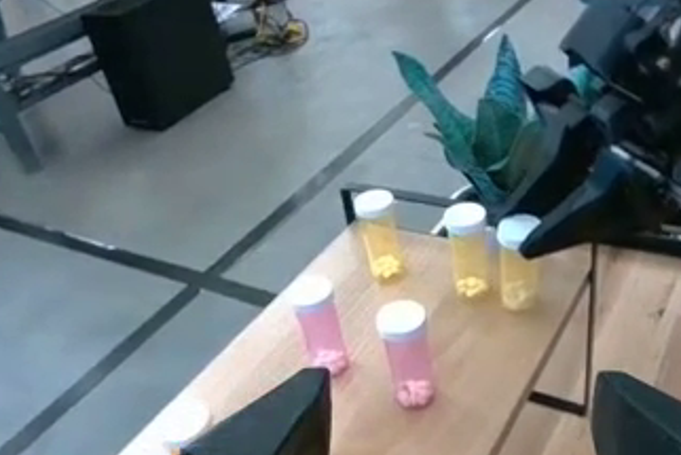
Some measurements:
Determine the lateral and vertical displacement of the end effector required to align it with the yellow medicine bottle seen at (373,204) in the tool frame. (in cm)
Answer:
left 3.8 centimeters, down 5.2 centimeters
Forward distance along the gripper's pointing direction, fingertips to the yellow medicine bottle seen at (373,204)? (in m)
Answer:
roughly 0.361 meters
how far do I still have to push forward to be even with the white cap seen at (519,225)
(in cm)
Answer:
roughly 31.7 centimeters
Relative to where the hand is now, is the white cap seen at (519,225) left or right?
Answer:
right
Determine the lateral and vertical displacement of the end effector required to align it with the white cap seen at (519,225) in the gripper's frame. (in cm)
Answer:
right 5.5 centimeters, down 5.5 centimeters
